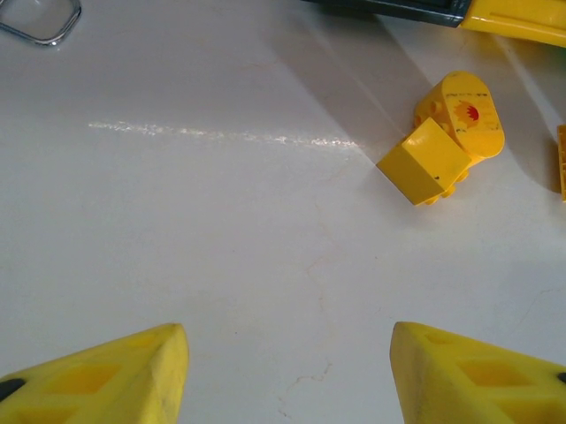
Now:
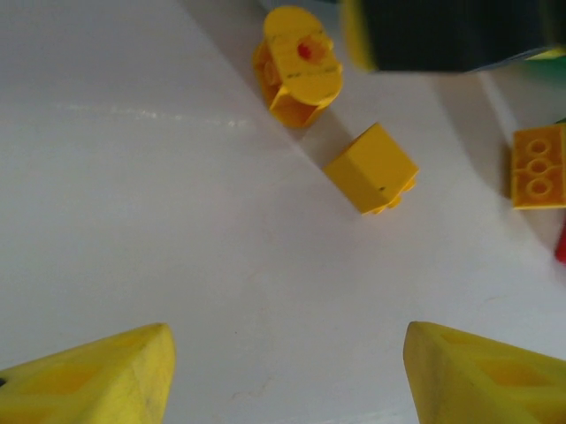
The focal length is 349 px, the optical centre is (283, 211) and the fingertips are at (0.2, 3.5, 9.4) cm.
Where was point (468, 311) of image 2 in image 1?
[522, 304]
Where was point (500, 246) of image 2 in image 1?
[551, 240]
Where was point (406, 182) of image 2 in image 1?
[459, 172]
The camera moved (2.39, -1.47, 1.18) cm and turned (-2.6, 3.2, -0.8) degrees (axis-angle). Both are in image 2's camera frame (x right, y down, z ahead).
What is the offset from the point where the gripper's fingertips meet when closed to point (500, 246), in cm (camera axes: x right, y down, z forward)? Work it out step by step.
In image 1: (551, 240)
Lens distortion: small, but the parallax is too slight for a reliable depth
Depth by eye: about 25.0 cm
Right of the camera: about 15.7 cm
Down from the camera: about 2.6 cm
Offset = (right, down, depth) - fingertips = (15.7, 2.6, 25.0) - (0.2, 3.5, 9.4) = (15.5, -0.9, 15.6) cm
Between the fingers? no
